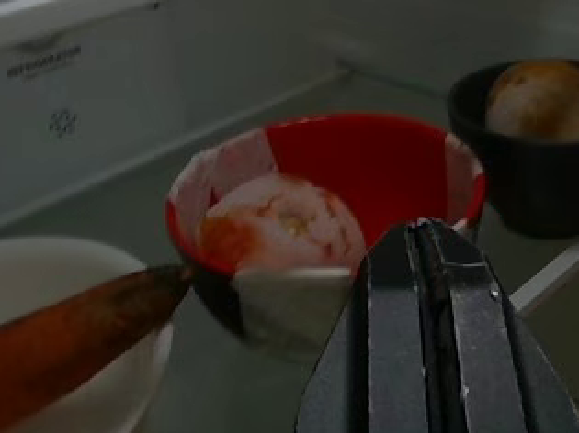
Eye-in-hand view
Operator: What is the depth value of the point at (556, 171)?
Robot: 31.5 cm.
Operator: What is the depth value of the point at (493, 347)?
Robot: 7.6 cm.
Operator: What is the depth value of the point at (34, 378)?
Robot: 24.9 cm.
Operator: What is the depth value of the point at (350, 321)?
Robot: 8.3 cm.
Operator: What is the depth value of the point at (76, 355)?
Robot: 24.8 cm.
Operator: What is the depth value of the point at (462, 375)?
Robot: 7.3 cm.
